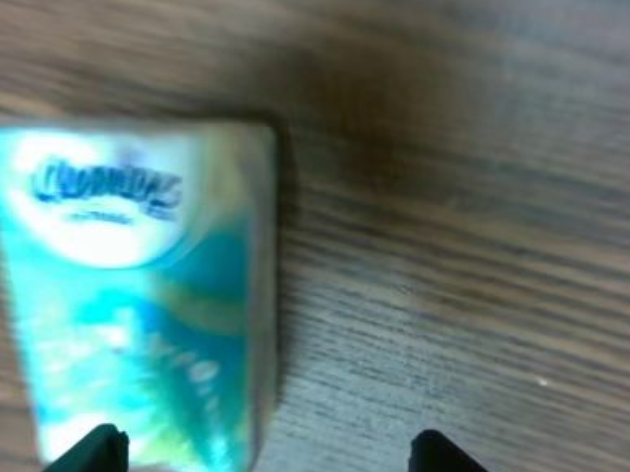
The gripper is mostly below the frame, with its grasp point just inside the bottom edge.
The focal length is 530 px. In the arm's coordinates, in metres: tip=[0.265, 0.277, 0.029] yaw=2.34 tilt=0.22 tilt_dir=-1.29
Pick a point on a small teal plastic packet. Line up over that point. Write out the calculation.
Small teal plastic packet: at (132, 201)
Where the gripper would land: (309, 363)
Gap right in the image ≈ -0.027 m
Gap up in the image ≈ 0.044 m
Image right, in the arm's axes = (cos(yaw), sin(yaw)) = (cos(2.34), sin(2.34)) = (-0.696, 0.718)
Image up, in the arm's axes = (-sin(yaw), cos(yaw)) = (-0.718, -0.696)
Move = gap right · image right + gap up · image up = -0.027 · (-0.696, 0.718) + 0.044 · (-0.718, -0.696) = (-0.013, -0.050) m
New position = tip + move = (0.265, 0.277) + (-0.013, -0.050) = (0.252, 0.227) m
Distance to move = √((-0.013)² + (-0.050)²) = 0.052 m
Lined up before moving (within 0.02 m)? 0.052 ≥ 0.02, so no
